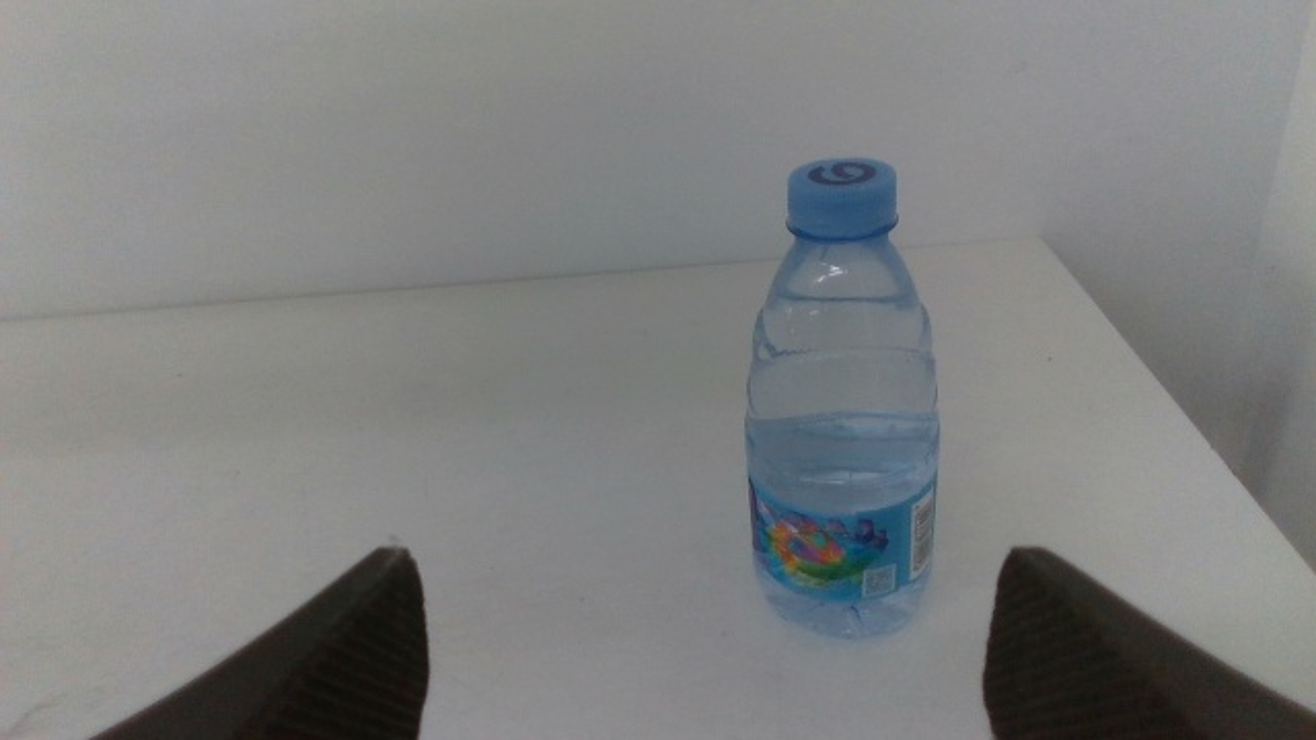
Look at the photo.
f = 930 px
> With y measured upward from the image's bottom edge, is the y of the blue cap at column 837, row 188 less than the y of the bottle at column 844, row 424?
No
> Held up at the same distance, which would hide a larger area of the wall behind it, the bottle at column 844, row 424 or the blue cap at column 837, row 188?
The bottle
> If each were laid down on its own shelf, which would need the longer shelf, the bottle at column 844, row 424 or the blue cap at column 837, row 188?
The bottle
